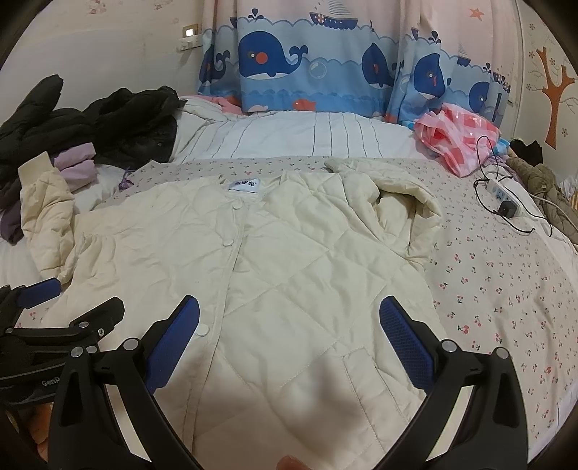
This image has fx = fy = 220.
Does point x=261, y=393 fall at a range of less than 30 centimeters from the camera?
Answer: Yep
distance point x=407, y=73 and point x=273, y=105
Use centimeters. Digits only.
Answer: 62.8
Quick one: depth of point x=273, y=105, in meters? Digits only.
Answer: 0.890
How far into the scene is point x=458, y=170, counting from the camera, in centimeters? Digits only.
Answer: 56.7
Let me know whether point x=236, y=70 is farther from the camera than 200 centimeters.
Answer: Nope
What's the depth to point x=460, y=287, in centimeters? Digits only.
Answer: 26.2
